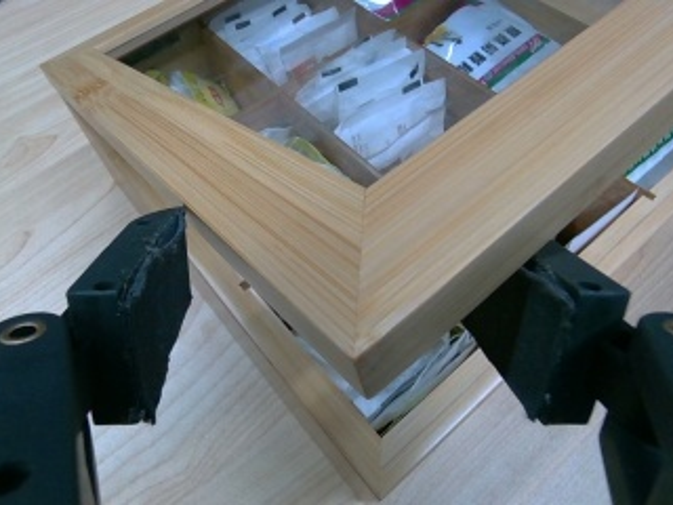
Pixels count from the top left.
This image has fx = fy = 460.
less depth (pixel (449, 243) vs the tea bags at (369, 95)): pixel (449, 243)
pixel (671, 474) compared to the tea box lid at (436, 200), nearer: pixel (671, 474)
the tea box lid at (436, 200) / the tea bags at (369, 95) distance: 135 millimeters
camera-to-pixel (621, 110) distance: 93 millimeters
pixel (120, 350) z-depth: 72 millimeters
